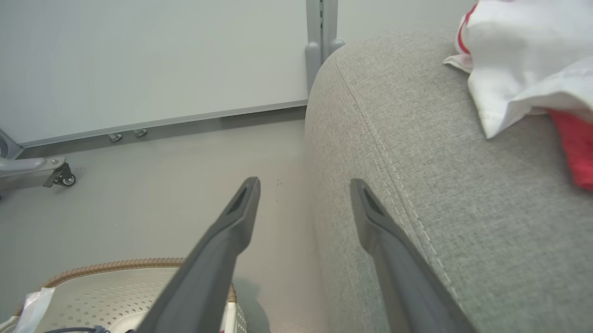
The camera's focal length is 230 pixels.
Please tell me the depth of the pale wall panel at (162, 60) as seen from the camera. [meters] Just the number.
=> 0.563
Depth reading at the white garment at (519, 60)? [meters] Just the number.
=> 0.121
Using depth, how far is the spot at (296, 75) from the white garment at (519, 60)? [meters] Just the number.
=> 0.561
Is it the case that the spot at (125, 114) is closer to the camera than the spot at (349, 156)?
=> No.
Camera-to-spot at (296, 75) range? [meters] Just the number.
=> 0.634
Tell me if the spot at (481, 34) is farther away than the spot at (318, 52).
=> No.
